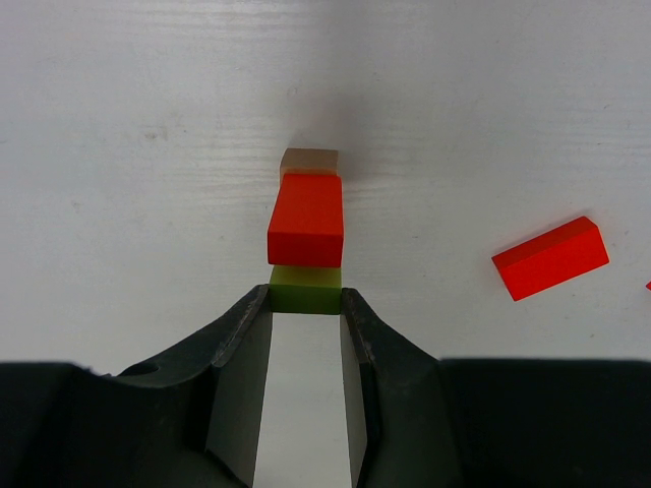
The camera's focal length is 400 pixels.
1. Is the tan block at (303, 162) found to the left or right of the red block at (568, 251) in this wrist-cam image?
left
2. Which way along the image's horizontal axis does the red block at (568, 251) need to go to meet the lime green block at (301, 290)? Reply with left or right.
left
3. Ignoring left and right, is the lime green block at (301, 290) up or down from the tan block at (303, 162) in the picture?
down
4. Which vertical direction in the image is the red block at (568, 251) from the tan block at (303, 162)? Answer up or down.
down
